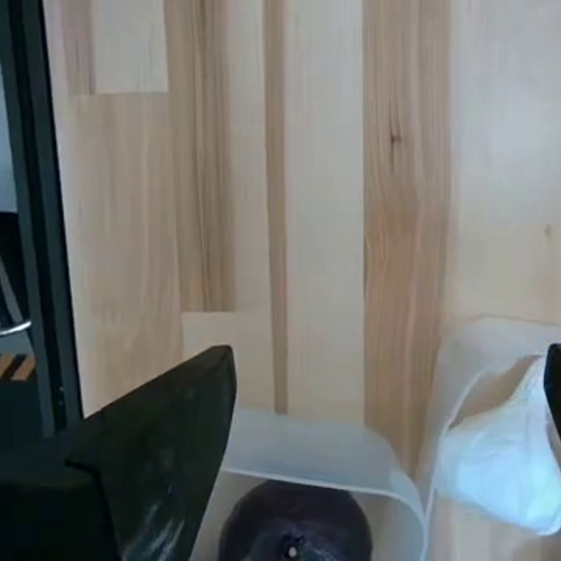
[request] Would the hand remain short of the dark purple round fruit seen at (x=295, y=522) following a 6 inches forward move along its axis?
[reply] no
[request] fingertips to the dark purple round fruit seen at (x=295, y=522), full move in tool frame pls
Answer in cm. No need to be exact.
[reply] 3 centimetres left, 11 centimetres down and 6 centimetres forward
